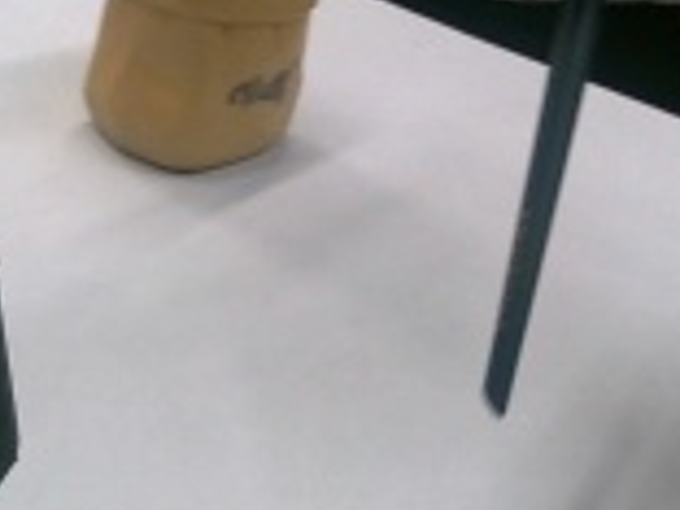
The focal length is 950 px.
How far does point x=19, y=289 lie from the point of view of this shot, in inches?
11.2 in
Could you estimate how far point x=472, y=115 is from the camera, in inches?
18.3 in
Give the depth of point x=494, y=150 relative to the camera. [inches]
17.1 in
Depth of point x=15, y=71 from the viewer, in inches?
15.8 in
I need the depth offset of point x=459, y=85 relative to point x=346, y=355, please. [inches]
8.1 in
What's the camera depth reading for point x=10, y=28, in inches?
17.2 in
